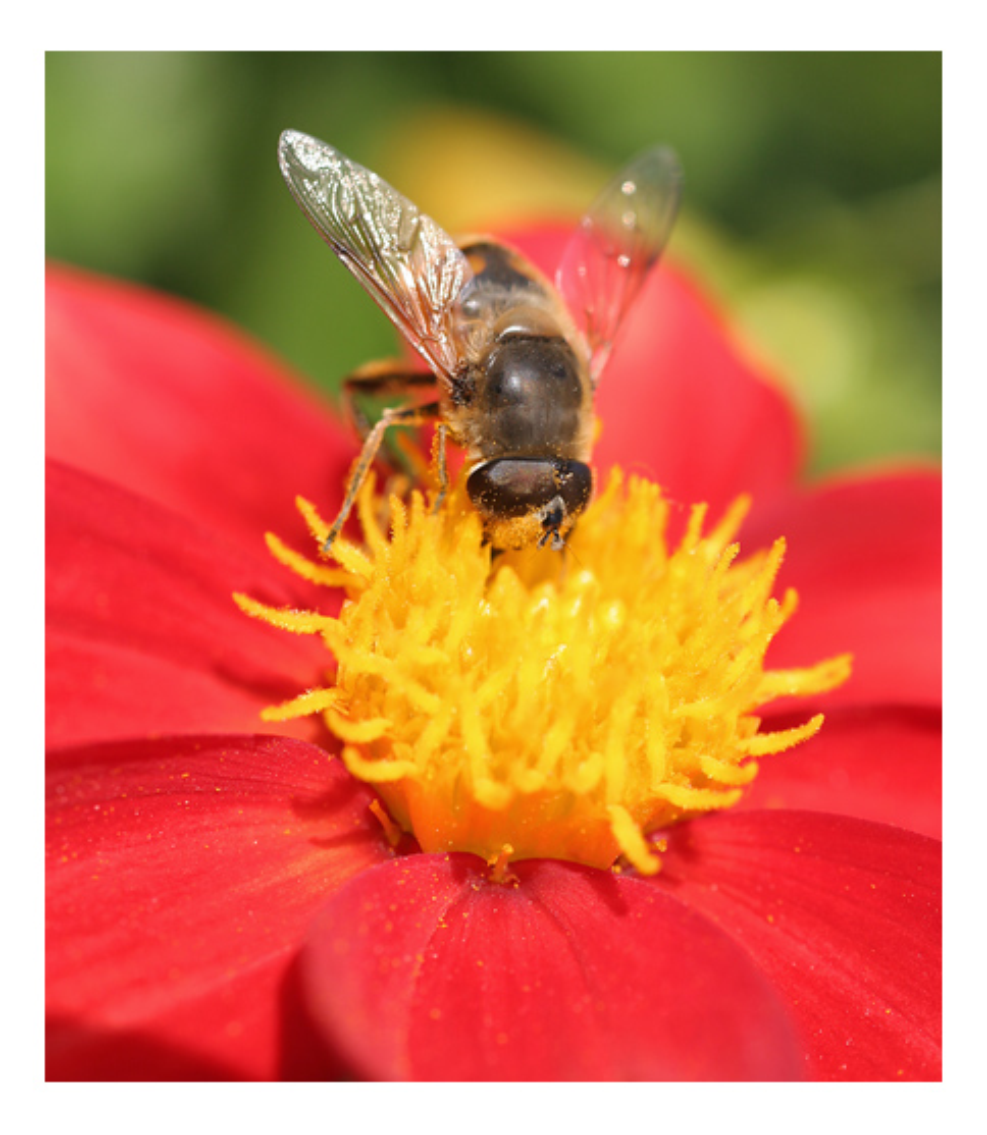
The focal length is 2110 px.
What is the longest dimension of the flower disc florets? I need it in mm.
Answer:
22 millimetres
